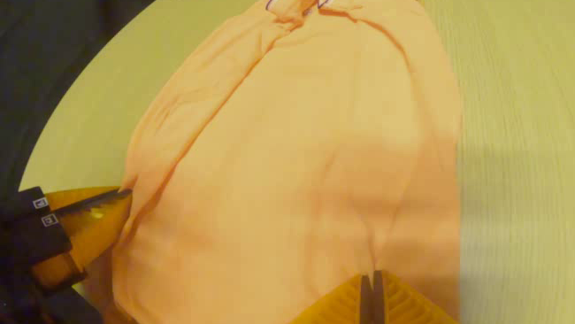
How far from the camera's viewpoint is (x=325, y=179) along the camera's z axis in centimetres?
17.0

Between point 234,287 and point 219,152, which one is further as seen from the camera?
point 219,152

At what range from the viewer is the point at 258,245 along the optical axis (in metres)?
0.16

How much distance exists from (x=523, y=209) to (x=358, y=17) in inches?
9.41

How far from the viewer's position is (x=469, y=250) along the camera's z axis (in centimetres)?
11.9

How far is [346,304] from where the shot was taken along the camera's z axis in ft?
0.35

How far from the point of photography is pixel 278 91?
8.78 inches

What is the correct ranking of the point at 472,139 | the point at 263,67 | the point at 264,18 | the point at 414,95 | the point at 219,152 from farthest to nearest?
the point at 264,18, the point at 263,67, the point at 219,152, the point at 414,95, the point at 472,139

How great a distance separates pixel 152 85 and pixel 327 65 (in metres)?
0.22

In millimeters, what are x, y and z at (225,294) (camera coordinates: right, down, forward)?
(-44, 90, 155)

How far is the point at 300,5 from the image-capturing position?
0.26 metres

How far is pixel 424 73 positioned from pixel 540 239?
0.509 feet

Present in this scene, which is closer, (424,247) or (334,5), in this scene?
(424,247)

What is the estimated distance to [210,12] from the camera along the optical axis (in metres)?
0.38

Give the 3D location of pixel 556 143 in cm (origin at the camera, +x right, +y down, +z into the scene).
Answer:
(17.5, -1.4, 12.5)

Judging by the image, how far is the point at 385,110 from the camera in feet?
0.59

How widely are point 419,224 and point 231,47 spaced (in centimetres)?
25.5

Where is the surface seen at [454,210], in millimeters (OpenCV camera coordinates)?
(89, 31, 133)

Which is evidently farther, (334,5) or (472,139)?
(334,5)

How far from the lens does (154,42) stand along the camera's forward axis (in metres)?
0.40

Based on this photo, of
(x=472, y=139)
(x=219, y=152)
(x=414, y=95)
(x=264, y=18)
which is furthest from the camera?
(x=264, y=18)

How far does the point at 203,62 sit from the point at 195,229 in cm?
19.0

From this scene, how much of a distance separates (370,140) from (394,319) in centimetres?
12.1
